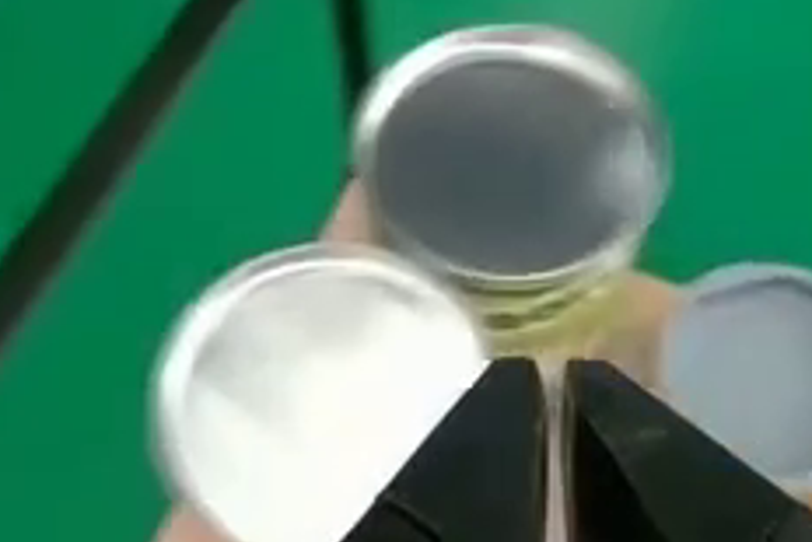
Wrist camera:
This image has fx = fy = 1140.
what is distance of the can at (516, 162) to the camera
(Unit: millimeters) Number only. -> 253
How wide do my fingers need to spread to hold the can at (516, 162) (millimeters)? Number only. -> 70
